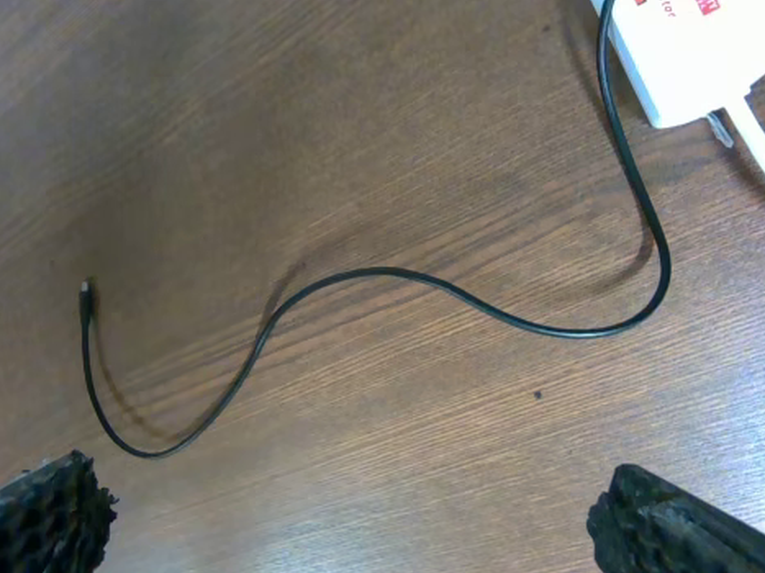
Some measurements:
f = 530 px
what move, relative to the hand itself, reaches the charger @ (700, 46)
Don't use digits.
Right sixteen centimetres / up seven centimetres / forward twenty centimetres
